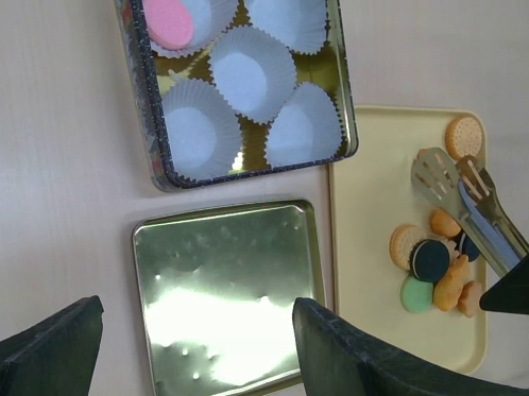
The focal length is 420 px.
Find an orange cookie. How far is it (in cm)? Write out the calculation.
Position in the image: (463, 139)
Edge pixels: (460, 117), (467, 155)
Size in the image = √((467 − 460)² + (155 − 117)²) = 39 px
Real size ≈ 4.3 cm
Distance from the camera = focal length × real size ÷ size in the image = 420 × 4.3 ÷ 39 = 46.3 cm
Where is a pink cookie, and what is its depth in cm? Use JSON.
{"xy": [169, 19], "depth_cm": 31.6}
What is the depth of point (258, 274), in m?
0.383
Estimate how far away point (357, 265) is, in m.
0.425
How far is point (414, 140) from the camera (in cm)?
44.4
